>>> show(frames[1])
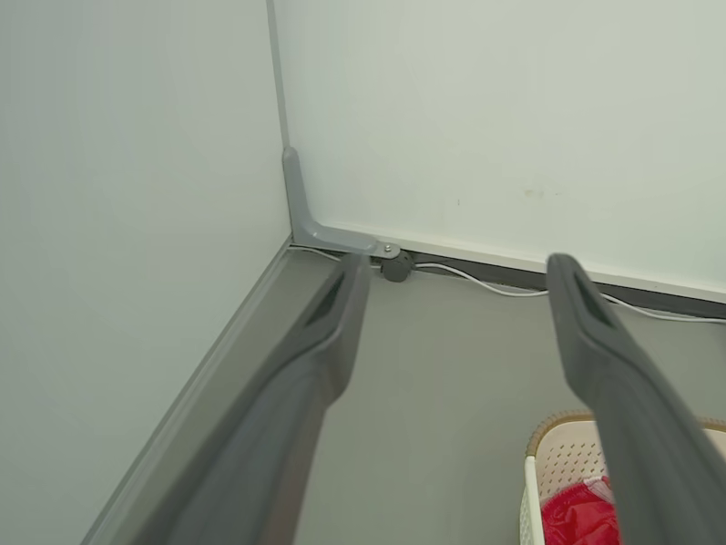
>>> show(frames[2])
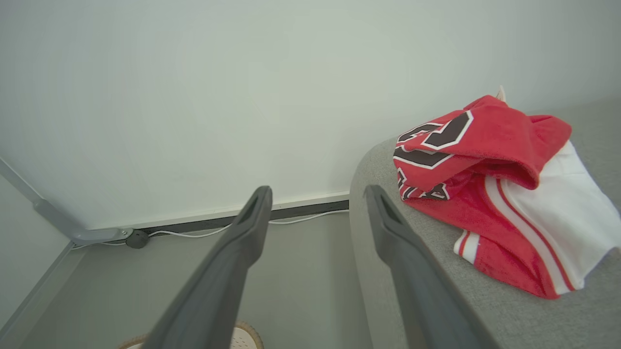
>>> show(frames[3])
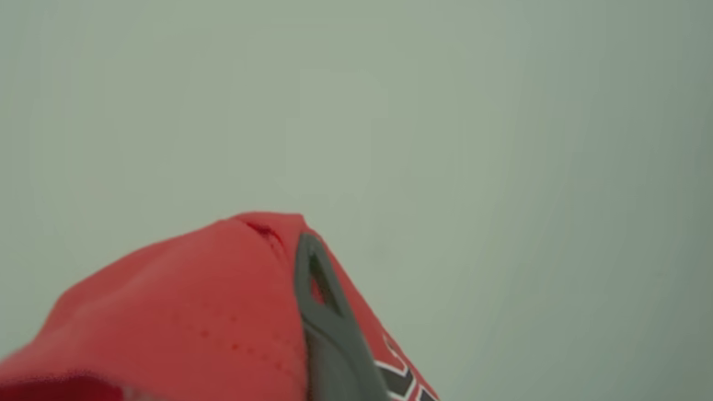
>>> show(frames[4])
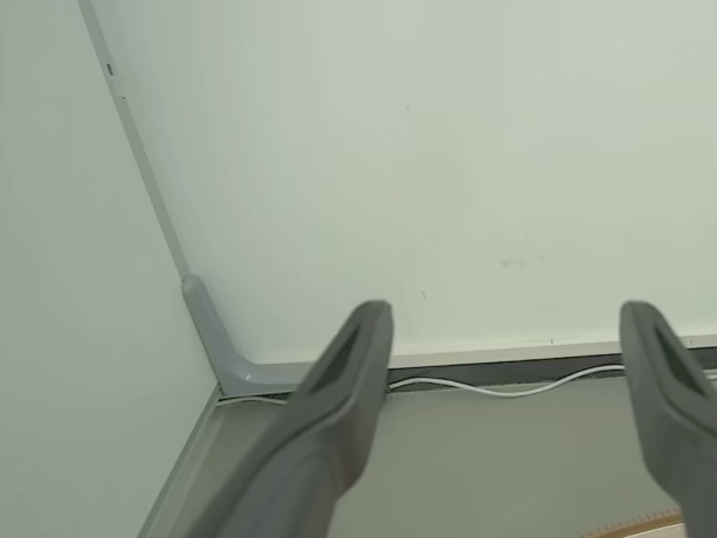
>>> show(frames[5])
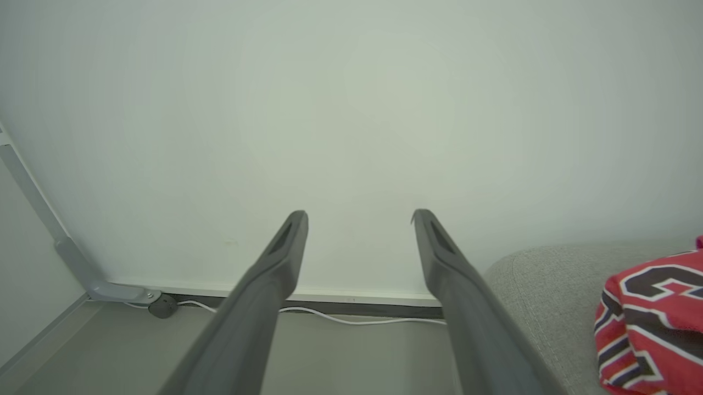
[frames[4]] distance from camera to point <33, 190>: 49.2 cm.
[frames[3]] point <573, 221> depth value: 52.8 cm.
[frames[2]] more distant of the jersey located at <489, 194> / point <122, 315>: Point <122, 315>.
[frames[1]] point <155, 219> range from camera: 43.5 cm.
